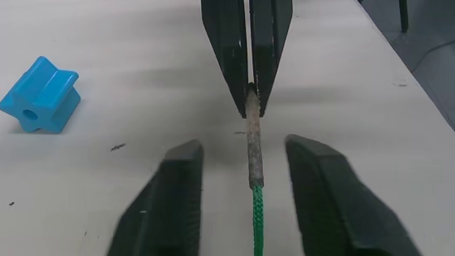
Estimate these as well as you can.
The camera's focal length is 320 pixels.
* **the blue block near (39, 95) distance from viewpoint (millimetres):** 160
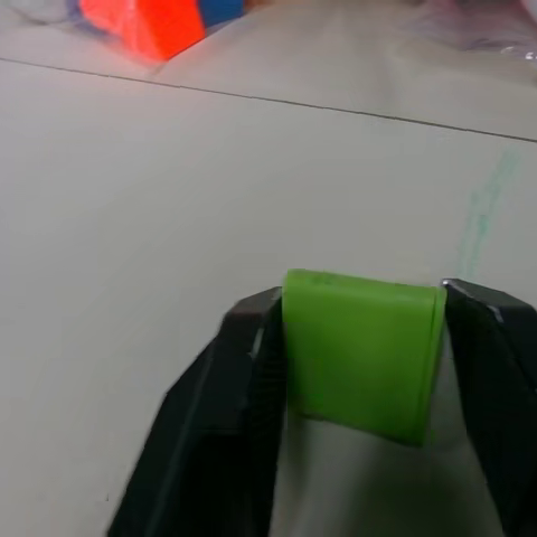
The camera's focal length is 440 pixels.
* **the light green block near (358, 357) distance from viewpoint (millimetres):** 84
